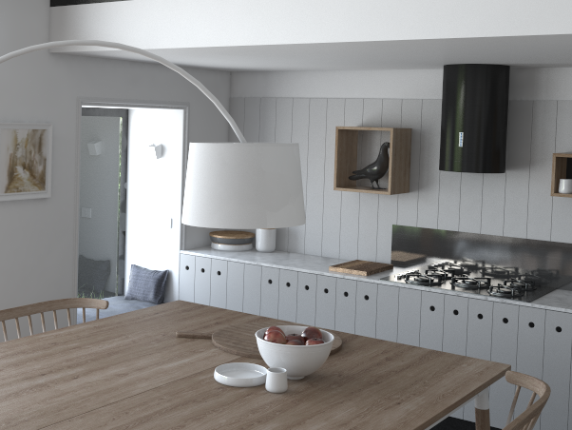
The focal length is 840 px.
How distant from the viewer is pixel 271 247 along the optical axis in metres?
6.48

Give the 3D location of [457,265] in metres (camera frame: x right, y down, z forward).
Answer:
(1.16, 0.34, 5.82)

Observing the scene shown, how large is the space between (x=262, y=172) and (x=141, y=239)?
3.98 metres

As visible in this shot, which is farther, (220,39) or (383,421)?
(220,39)

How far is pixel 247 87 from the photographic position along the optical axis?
6682 millimetres

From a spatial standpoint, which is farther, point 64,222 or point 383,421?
point 64,222

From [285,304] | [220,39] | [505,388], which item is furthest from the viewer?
[285,304]

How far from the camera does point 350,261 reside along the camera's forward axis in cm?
624

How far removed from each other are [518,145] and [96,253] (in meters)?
3.23

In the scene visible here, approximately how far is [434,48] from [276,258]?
247 cm

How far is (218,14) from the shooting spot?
14.5ft

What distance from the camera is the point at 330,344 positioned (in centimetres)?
332

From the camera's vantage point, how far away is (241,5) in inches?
170

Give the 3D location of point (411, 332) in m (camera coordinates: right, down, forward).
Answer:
(0.79, 0.74, 5.42)

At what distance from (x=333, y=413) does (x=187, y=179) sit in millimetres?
965

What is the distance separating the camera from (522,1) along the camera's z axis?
3.54m

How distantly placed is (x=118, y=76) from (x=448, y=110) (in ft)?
7.32

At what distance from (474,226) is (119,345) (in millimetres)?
2872

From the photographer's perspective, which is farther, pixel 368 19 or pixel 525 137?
pixel 525 137

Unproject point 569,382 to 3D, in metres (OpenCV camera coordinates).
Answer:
(1.60, 0.94, 4.90)

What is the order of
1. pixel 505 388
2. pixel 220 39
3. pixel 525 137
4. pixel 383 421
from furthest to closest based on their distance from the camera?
pixel 525 137, pixel 505 388, pixel 220 39, pixel 383 421

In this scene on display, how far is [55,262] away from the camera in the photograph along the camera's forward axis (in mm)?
5395

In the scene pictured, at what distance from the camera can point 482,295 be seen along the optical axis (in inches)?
203
